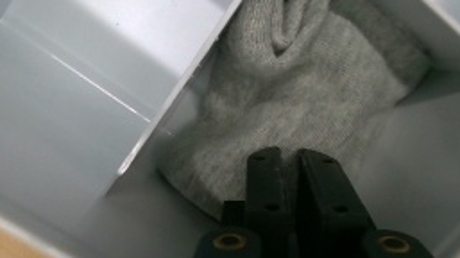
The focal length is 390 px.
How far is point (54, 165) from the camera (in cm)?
8.4
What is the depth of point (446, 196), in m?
0.086
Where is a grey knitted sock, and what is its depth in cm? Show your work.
Position in the image: (319, 63)
Edges: (219, 53), (362, 155)
Span in pixels = √((362 - 219)² + (155 - 53)²) = 176 px
Physical span ≈ 5.5 cm
Distance = focal length · physical span / span in pixels = 390 · 5.5 / 176 = 12.2 cm
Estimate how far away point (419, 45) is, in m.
0.115
